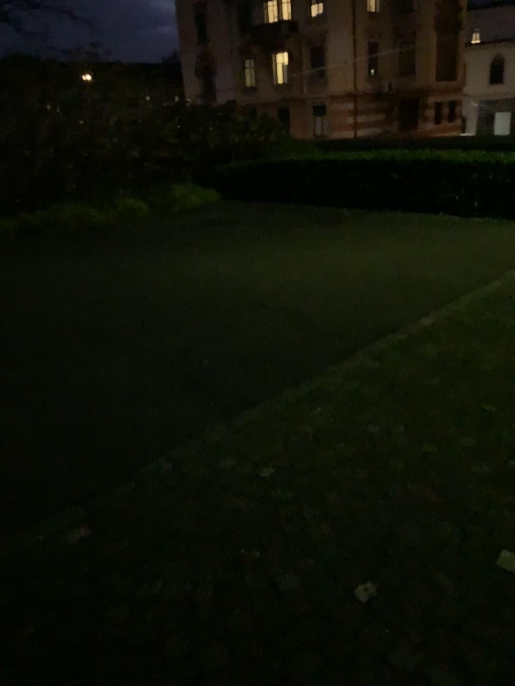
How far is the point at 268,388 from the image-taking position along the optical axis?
320 centimetres

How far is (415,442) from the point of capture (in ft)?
8.48

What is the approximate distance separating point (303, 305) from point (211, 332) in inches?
33.1

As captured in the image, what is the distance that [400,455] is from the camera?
2494 millimetres

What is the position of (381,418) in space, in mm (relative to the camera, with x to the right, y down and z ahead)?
(608, 403, 2809)

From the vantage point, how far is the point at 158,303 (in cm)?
481

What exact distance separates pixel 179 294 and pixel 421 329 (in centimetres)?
210

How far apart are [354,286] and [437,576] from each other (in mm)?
3318

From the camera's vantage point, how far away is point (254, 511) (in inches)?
86.6

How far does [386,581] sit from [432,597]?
0.47 feet

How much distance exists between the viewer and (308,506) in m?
2.21

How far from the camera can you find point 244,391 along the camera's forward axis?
10.5ft

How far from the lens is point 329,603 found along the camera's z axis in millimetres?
1764

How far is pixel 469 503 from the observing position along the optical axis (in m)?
2.17

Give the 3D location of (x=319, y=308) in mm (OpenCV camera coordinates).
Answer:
(488, -212, 4465)

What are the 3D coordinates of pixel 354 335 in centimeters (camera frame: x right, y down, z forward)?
(66, 0, 390)

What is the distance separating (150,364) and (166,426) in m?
0.82
